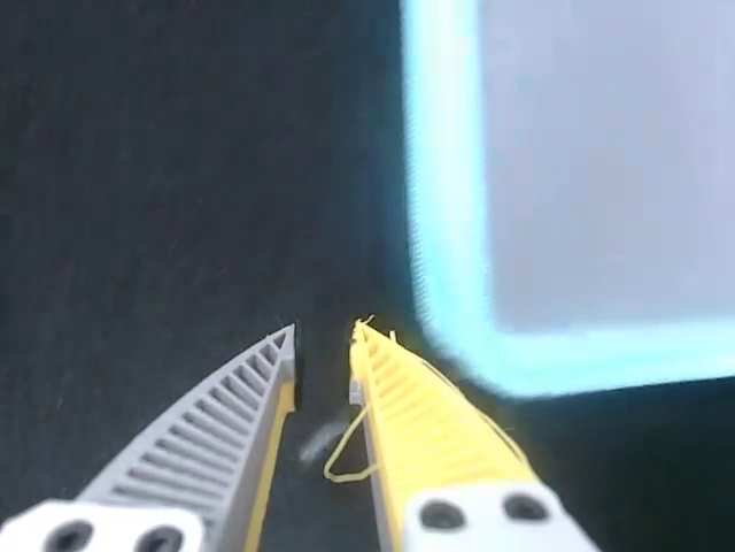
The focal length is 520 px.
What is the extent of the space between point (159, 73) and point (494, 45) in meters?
0.100

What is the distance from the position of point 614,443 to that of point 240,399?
0.116 m

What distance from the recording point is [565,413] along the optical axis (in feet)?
0.513

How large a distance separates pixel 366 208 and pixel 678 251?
93 mm

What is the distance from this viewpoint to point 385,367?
115 millimetres

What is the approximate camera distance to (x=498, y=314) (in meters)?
0.155

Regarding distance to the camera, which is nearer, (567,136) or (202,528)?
(202,528)

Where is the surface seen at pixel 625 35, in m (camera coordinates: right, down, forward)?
(0.080, -0.069, 0.154)

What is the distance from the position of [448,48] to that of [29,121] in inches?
5.02

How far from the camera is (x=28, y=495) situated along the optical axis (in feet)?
0.520

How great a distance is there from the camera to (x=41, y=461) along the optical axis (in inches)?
6.24

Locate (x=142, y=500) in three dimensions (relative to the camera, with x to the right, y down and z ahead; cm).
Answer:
(-3.1, 3.4, 7.8)

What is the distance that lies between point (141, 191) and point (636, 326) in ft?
0.500

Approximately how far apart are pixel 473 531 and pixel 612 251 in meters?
0.110

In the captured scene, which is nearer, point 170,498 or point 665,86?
point 170,498

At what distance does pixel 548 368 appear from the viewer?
0.449ft

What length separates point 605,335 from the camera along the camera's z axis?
0.154 metres

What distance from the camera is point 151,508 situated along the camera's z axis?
2.97 inches

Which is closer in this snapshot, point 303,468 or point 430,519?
point 430,519

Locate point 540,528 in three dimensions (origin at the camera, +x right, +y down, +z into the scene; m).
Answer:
(0.025, 0.036, 0.072)

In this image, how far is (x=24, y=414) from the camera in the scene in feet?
0.520
